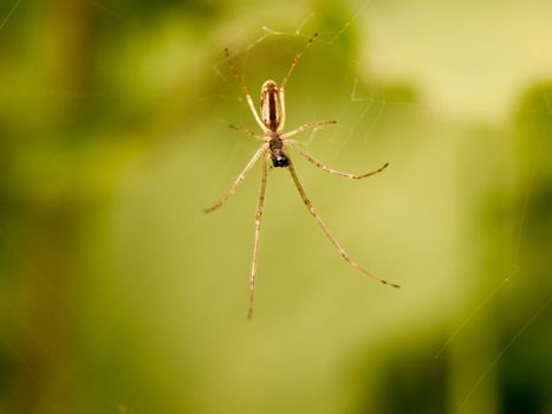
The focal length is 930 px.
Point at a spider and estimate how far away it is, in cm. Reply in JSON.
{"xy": [283, 161], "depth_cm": 8.0}
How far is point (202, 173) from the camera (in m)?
0.082
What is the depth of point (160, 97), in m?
0.077
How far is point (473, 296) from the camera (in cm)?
6.8
